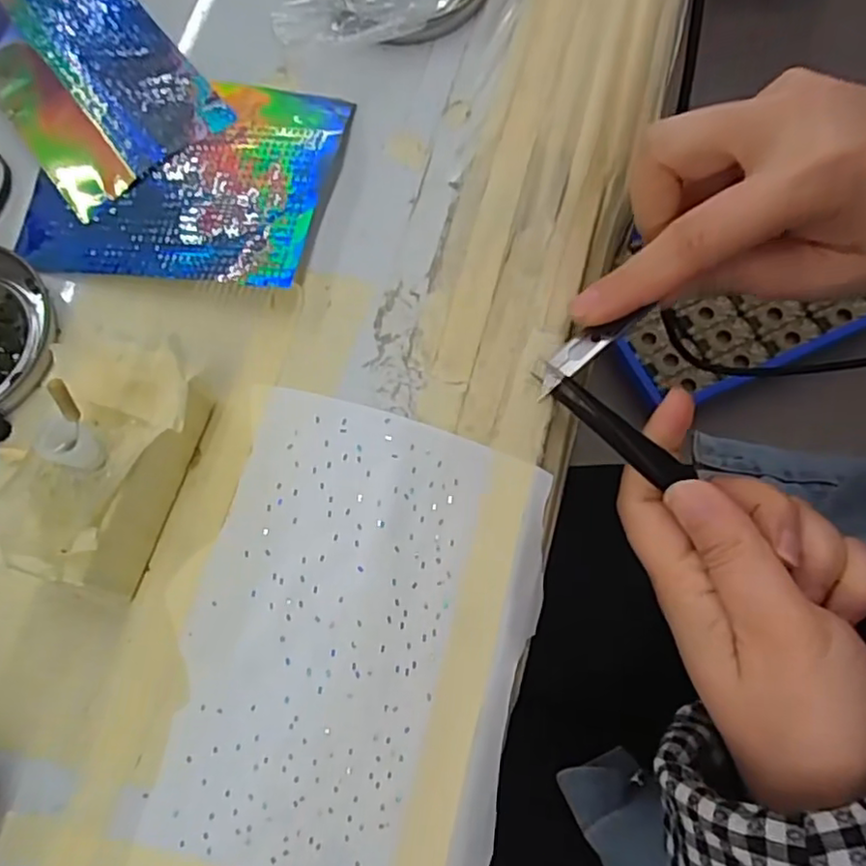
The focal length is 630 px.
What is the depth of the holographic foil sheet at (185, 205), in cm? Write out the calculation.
Edge pixels: (35, 181), (327, 201)
True size ≈ 11.9 cm
Apparent size = √((327 − 35)² + (201 − 181)²) = 293 px
Depth = focal length × true size / apparent size = 630 × 11.9 / 293 = 25.6 cm
